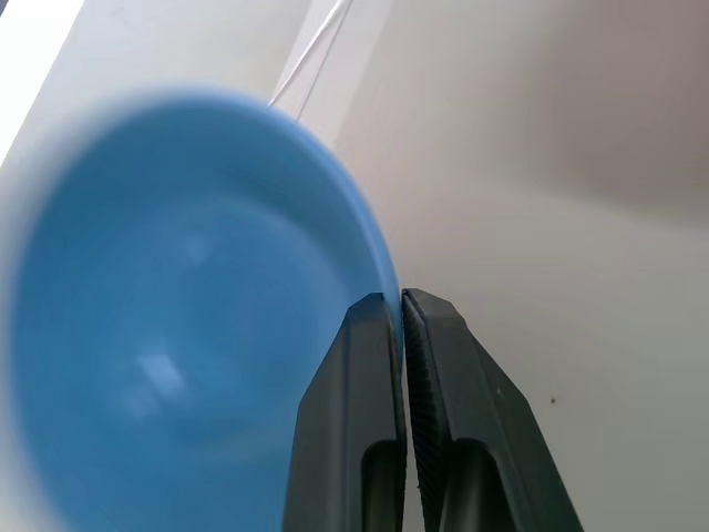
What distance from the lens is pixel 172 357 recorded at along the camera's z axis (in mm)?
146

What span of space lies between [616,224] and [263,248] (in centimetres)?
11.4

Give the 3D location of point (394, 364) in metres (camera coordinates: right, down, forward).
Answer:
(0.007, 0.016, 0.072)

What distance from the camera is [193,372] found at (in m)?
0.144

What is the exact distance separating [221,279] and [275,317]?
22mm

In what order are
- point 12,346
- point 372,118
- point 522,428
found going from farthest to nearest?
1. point 372,118
2. point 12,346
3. point 522,428

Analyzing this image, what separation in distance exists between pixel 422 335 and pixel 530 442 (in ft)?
0.077

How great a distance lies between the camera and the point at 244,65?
297mm

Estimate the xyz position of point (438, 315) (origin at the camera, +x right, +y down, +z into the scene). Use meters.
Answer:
(0.015, 0.009, 0.080)

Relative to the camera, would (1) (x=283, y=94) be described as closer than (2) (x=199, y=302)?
No

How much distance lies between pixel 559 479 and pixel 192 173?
119 millimetres

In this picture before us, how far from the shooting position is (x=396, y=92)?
214 millimetres

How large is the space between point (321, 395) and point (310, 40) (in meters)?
0.256

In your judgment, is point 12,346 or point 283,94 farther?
point 283,94

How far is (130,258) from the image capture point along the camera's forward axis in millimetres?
143

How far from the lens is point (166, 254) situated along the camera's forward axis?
143mm

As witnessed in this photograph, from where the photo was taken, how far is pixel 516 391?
67 mm

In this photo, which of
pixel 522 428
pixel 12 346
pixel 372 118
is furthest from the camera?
pixel 372 118

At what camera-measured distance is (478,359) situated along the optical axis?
7.0 cm

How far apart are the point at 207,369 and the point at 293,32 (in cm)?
22.9

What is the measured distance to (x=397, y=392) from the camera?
0.217 feet

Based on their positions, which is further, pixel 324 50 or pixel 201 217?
pixel 324 50

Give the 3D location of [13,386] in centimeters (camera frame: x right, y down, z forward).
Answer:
(-9.9, 3.4, 12.5)
